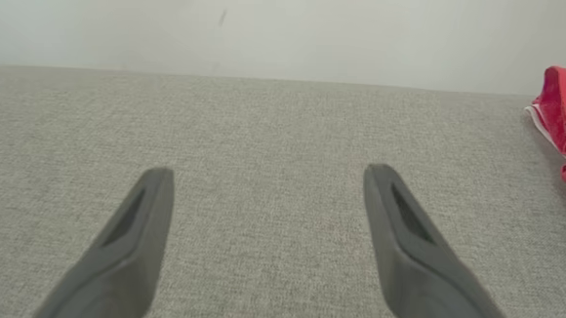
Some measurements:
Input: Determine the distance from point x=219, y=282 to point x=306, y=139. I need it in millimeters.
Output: approximately 110 millimeters
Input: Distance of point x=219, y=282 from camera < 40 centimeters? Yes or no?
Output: yes
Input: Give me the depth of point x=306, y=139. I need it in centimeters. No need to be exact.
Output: approximately 26 centimeters
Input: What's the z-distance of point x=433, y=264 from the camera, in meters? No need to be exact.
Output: approximately 0.08 meters
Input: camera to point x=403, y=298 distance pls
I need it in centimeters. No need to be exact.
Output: approximately 8 centimeters
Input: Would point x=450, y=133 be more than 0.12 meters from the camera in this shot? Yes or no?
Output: yes
